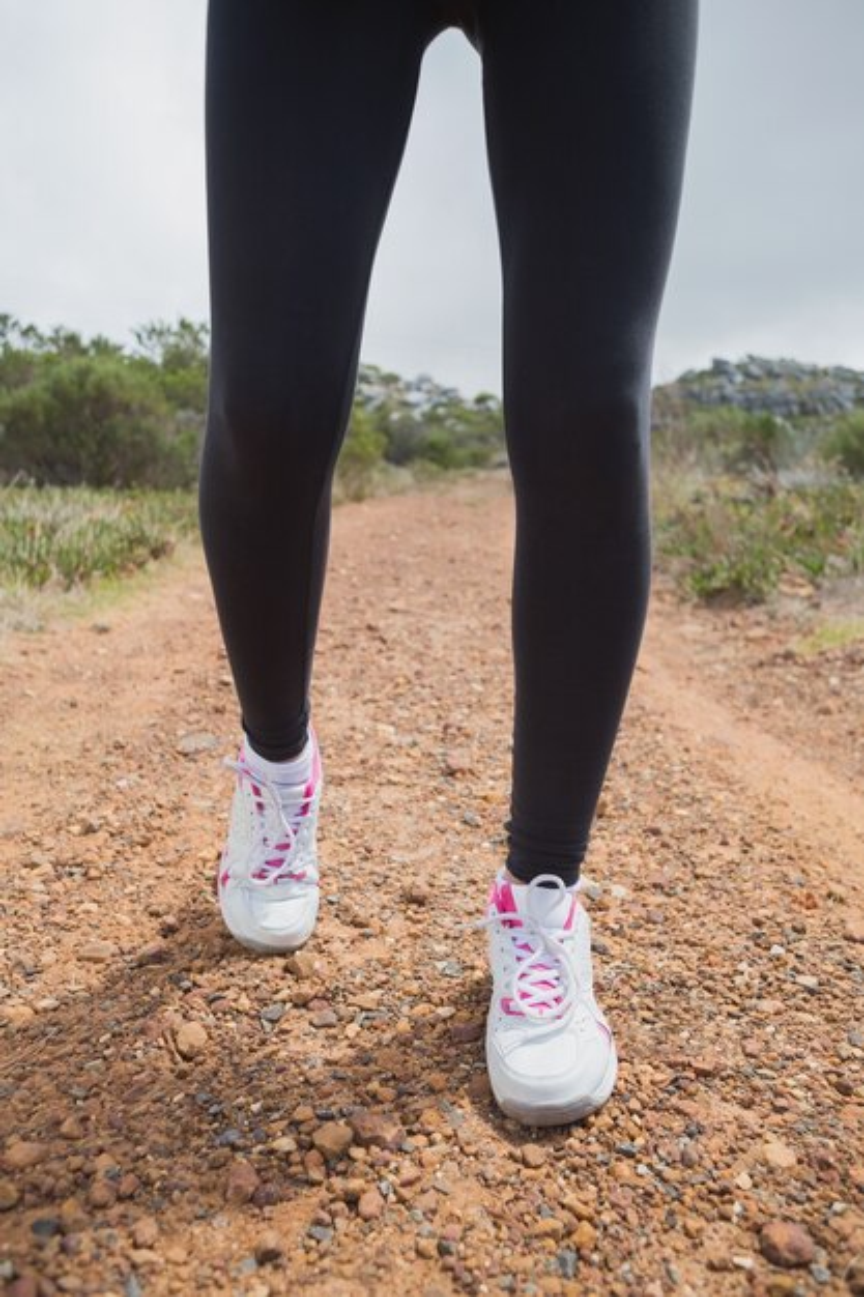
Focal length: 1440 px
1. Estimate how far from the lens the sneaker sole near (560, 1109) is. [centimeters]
Close to 106.0 cm.
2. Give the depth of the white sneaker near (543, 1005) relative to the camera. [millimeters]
Close to 1123 mm.
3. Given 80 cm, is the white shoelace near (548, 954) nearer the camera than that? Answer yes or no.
no
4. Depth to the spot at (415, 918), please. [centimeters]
Around 137.1 cm.
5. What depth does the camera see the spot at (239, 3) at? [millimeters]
I'd say 1077 mm.
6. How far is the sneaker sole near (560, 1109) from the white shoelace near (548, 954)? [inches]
Approximately 5.1 in.
